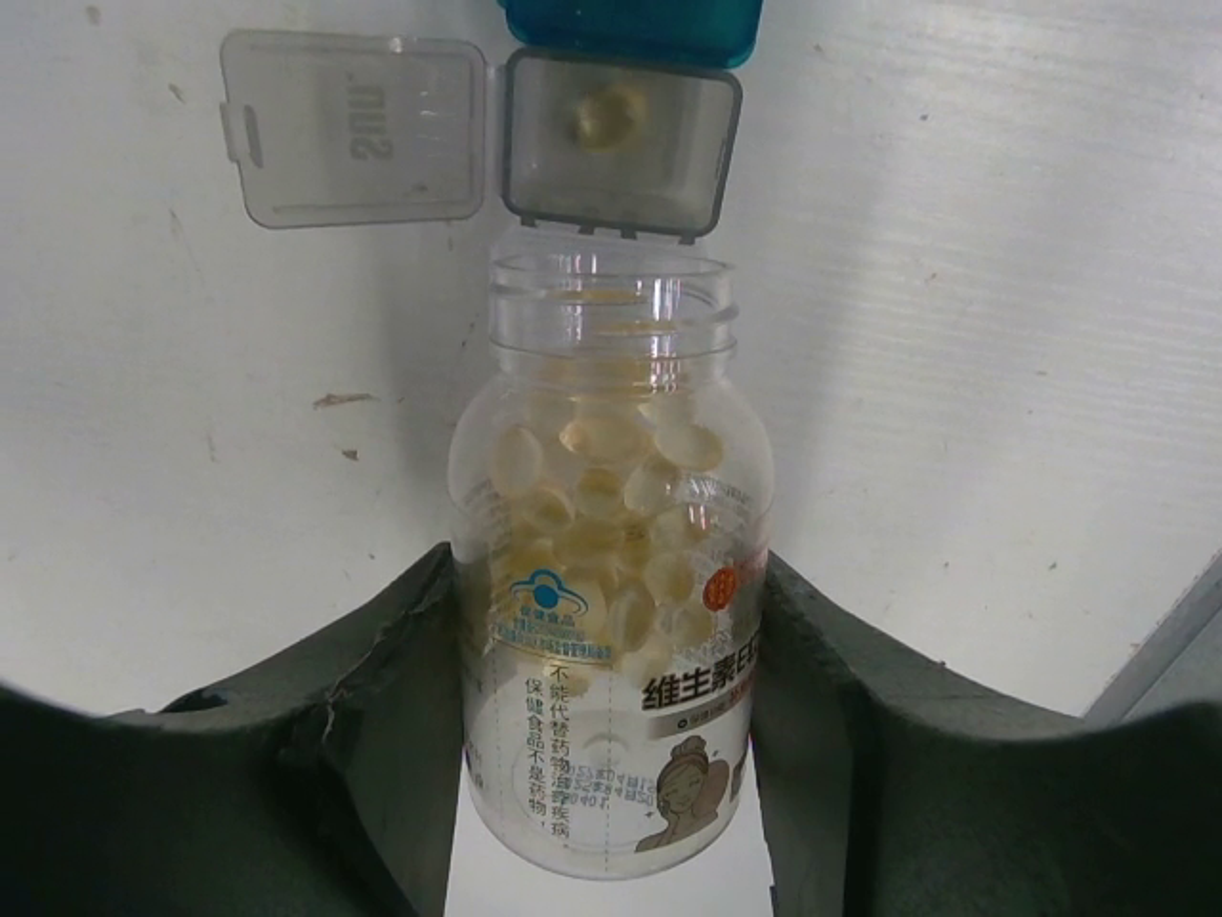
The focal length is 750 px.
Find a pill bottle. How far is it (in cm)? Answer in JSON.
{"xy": [613, 459], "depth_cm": 9.7}
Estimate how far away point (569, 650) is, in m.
0.101
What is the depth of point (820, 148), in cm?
14.3
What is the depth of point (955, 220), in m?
0.151
